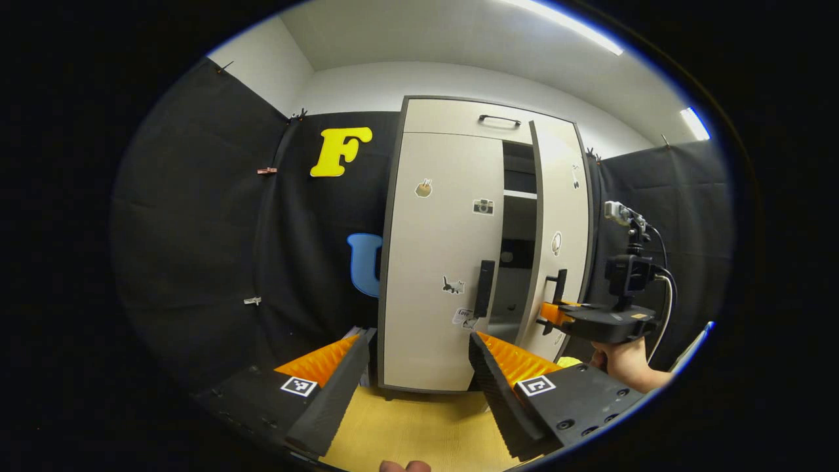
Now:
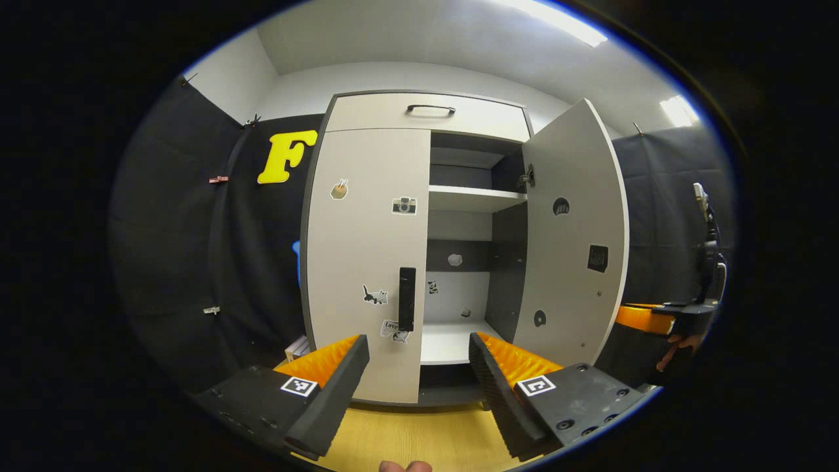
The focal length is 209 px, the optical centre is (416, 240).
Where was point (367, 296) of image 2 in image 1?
[446, 286]
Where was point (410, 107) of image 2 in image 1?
[482, 117]
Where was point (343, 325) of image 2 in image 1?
[416, 313]
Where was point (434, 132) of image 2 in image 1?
[504, 142]
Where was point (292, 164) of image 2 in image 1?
[347, 159]
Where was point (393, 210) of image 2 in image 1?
[474, 209]
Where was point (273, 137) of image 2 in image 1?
[324, 132]
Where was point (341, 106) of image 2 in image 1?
[415, 109]
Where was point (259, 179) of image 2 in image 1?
[312, 173]
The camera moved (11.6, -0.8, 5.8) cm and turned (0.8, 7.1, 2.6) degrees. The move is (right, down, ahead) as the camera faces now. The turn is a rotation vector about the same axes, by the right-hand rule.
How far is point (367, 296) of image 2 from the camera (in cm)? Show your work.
Match in image 1: (446, 286)
Lens distortion: too large to triangulate
Estimated depth: about 41.4 cm
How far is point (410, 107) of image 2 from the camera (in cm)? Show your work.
Match in image 1: (482, 117)
Lens distortion: too large to triangulate
Estimated depth: about 42.3 cm
